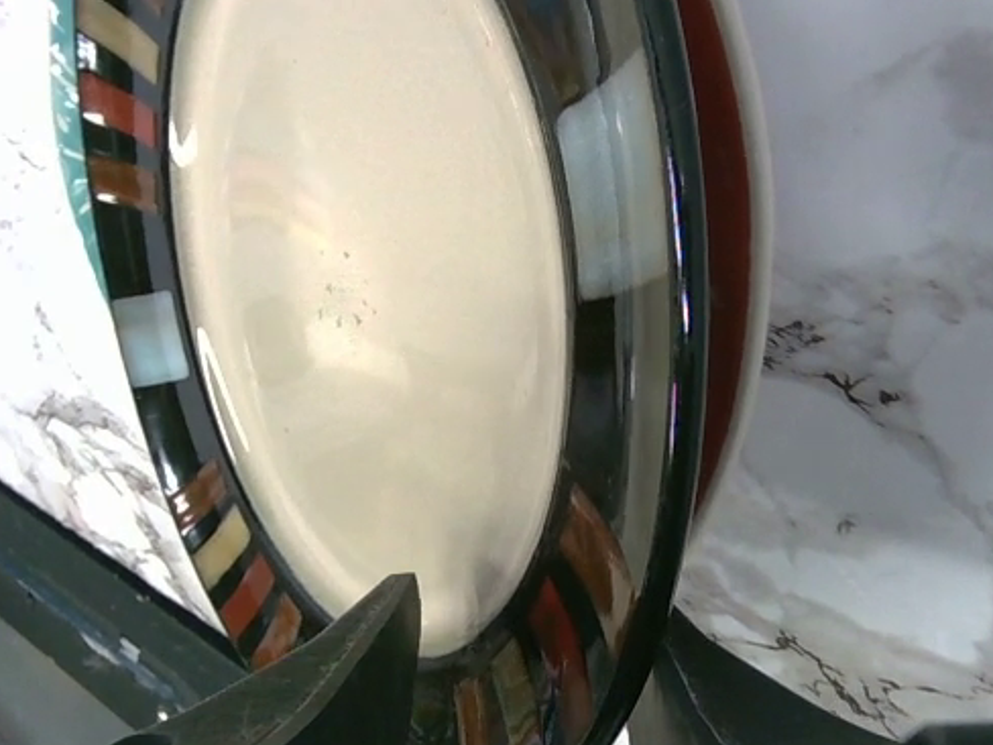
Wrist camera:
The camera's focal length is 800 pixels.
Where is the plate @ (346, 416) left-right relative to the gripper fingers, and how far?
Left 0.041 metres.
